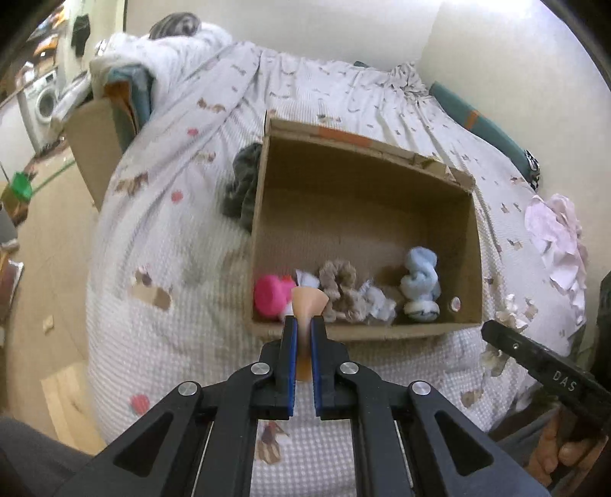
Give me the depth of the spot at (188,308). Don't use digits. Answer: ten inches
Is an open cardboard box visible? Answer: yes
Can you see a beige scrunchie? Answer: yes
Checking: how far is the light blue scrunchie at (420,275) from my camera right now? Don't use digits. Answer: ten inches
Q: distance between the spot at (138,194) and the spot at (464,230)? Don't use digits. Answer: twenty-one inches
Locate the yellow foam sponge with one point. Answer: can't see any yellow foam sponge
Distance, the spot at (159,199) to the dark grey cloth at (241,187)? Don't use digits. Answer: six inches
